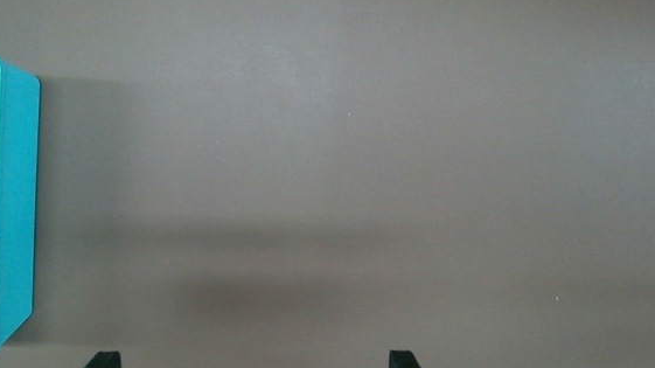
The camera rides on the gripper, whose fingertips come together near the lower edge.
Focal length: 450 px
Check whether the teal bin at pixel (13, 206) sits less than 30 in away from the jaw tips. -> yes
